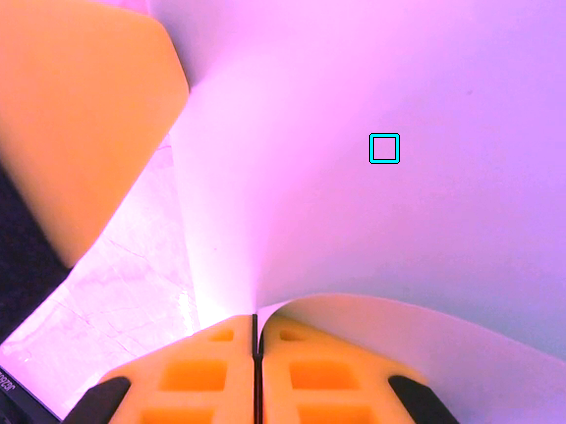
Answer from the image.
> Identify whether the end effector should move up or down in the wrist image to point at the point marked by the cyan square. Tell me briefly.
Shift up, then it points at the point marked by the cyan square.
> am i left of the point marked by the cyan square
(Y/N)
Y
